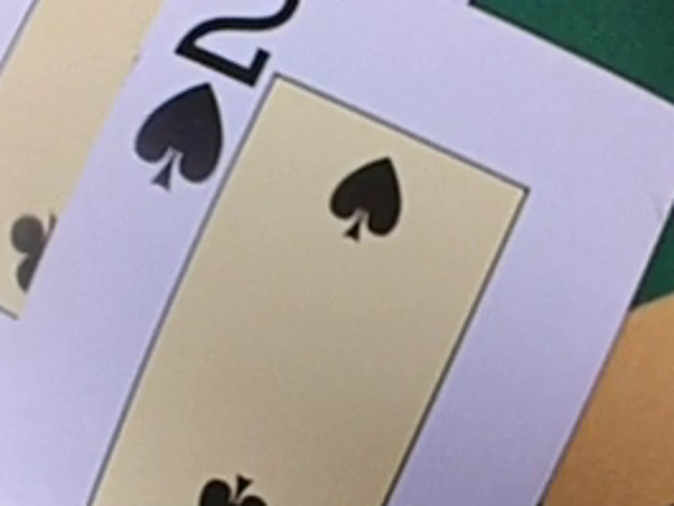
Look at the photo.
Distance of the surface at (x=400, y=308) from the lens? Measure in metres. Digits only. 0.094
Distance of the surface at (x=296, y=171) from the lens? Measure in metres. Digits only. 0.095
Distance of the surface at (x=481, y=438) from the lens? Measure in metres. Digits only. 0.094
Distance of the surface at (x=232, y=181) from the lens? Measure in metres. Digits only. 0.095
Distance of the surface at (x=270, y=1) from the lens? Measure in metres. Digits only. 0.096
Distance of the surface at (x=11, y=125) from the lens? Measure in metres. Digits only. 0.097
